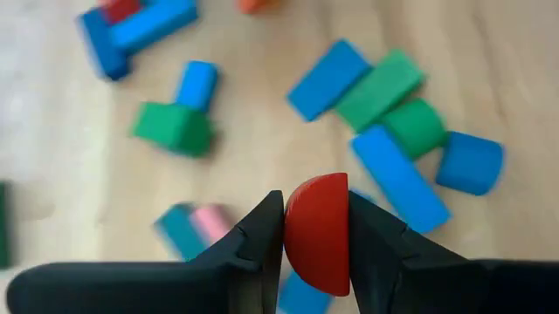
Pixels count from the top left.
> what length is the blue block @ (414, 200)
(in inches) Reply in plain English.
around 2.9 in
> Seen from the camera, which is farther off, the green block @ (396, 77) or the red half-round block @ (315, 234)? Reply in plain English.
The green block is the more distant one.
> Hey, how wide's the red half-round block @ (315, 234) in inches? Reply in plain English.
0.8 in or so.
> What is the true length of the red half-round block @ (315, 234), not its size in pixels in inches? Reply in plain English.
I'd put the red half-round block @ (315, 234) at 1.3 in.
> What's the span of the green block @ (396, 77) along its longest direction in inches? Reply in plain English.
It's about 2.3 in long.
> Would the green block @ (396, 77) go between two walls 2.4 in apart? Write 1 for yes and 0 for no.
1
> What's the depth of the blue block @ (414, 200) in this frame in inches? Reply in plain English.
About 7.0 in from the camera.
